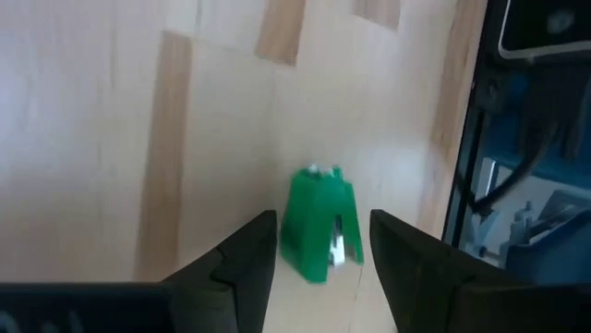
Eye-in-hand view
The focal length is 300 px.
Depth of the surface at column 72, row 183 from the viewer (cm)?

8 cm

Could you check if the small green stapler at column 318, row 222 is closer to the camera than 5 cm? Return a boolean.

false

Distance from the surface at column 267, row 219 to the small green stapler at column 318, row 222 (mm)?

20 mm

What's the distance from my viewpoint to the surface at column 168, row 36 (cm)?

9 cm

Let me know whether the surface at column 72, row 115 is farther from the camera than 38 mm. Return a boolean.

true

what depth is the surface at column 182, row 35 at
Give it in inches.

3 in

